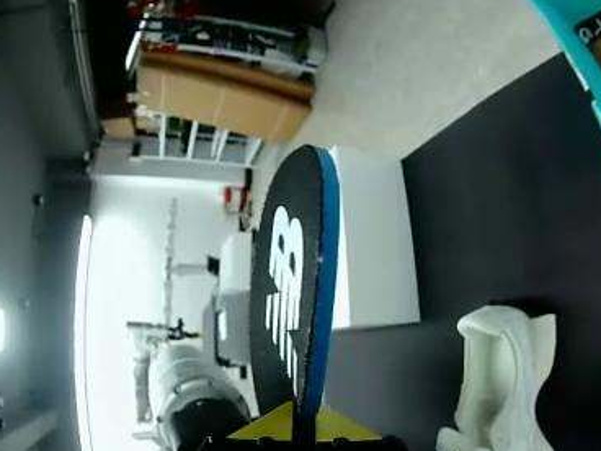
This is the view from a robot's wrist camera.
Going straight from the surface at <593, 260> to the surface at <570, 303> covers 5.6 cm.
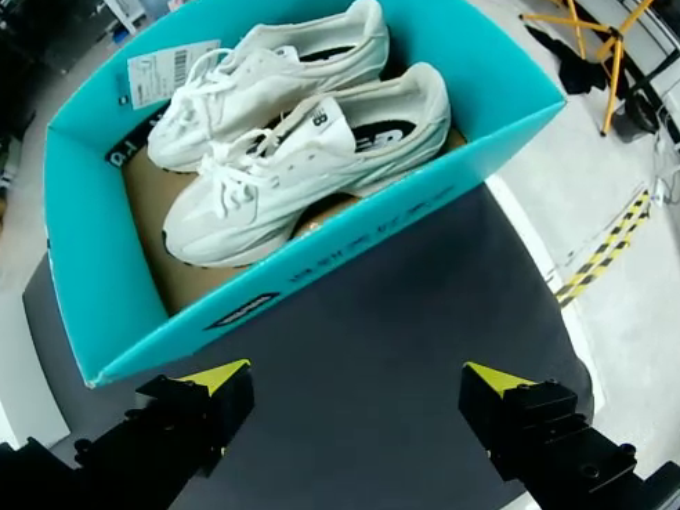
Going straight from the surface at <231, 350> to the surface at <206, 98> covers 25.4 cm.
